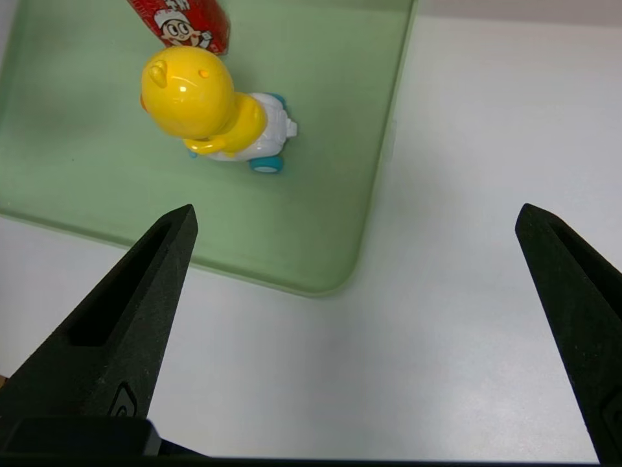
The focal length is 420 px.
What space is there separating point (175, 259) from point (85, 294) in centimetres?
31.6

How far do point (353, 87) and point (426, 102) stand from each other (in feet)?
0.186

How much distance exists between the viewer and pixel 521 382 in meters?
0.274

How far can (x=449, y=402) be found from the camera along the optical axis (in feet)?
0.935

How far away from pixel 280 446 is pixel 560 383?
0.200 m

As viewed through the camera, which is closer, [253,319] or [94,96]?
[253,319]

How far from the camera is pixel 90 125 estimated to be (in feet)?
1.275

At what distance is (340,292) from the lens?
1.026ft

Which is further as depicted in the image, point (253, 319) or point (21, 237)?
point (21, 237)

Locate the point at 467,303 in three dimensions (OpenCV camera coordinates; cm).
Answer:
(10.8, 4.9, 28.8)

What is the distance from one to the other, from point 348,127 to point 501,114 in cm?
11.0

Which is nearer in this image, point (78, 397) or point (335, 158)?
point (78, 397)

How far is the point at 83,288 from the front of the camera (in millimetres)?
374

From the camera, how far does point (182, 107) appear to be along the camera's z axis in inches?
9.37

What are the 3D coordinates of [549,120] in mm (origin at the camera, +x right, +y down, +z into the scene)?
(166, -78, 287)

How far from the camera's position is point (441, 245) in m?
0.297

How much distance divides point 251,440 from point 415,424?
12.4 cm

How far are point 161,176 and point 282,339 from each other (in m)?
0.173

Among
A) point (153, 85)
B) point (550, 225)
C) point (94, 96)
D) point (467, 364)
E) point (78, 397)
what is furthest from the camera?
point (94, 96)

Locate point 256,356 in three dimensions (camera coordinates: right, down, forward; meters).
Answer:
(-0.042, 0.095, 0.325)

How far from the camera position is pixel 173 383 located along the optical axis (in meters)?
0.341

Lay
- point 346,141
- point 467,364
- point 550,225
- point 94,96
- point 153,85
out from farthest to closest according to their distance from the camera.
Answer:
point 94,96 → point 346,141 → point 467,364 → point 153,85 → point 550,225

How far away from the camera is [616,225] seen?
269mm
